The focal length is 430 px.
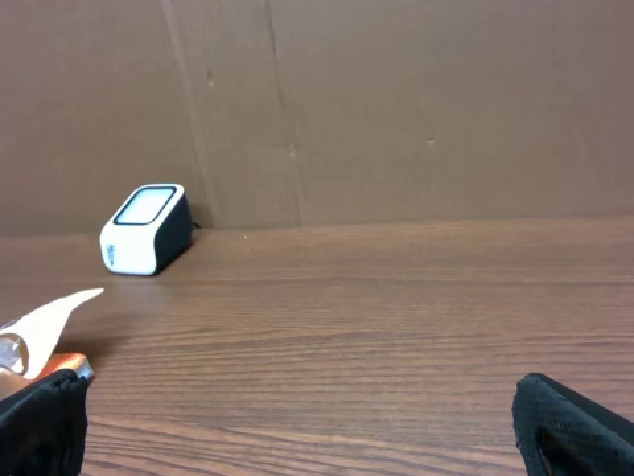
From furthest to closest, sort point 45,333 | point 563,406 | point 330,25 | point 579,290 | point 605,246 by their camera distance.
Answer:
point 330,25
point 605,246
point 579,290
point 45,333
point 563,406

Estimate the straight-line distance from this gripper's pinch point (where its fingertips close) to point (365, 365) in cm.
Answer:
28.9

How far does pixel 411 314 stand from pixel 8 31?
715 millimetres

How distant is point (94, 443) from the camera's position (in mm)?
327

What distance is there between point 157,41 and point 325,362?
499mm

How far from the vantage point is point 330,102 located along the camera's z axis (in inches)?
22.96

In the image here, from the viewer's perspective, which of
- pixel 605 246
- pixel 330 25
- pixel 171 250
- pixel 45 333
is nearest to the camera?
pixel 45 333

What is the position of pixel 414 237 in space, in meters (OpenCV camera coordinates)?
(0.131, -0.001, 0.582)

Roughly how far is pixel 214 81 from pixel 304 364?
0.42 metres

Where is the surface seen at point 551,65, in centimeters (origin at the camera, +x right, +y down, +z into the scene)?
(28.1, -20.7, 51.3)

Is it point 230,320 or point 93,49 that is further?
point 93,49

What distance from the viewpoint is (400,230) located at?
0.60 meters

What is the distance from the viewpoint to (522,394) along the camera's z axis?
94mm

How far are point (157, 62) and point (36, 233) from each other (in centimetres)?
43.9

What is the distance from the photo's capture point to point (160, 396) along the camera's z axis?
0.37 m

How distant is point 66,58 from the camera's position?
0.64m

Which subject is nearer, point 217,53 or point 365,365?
point 365,365

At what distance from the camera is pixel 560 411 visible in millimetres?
80

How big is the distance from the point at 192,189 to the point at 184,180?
0.062 ft

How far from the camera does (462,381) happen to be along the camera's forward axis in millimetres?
342

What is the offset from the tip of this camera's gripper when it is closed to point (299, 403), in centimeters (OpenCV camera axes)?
(-1.3, 9.7, 24.5)

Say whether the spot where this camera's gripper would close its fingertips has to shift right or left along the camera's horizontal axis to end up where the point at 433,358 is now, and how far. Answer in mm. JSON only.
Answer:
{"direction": "right", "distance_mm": 101}

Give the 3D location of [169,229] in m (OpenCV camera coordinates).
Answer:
(-0.204, -0.012, 0.589)

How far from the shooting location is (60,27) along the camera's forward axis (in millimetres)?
616

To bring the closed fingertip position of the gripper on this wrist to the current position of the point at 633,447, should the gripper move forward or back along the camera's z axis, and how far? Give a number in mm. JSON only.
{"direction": "back", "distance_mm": 31}

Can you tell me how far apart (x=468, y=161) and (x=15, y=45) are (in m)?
0.70

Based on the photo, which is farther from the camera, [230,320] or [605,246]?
[605,246]
